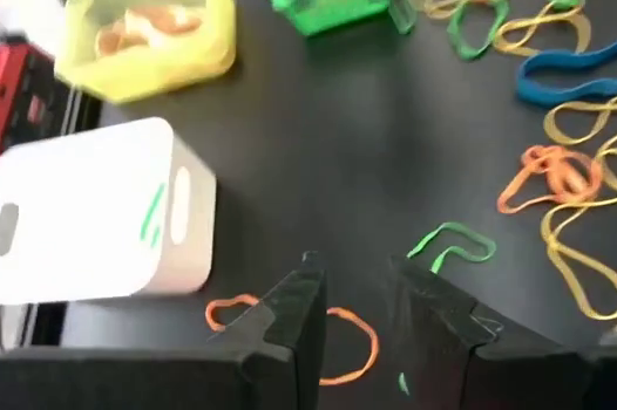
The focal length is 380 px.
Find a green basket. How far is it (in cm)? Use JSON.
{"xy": [333, 6], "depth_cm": 36.4}
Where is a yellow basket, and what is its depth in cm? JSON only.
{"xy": [135, 74], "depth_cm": 40.2}
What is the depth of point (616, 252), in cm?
26.2
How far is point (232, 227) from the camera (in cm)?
35.5
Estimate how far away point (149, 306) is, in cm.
35.5
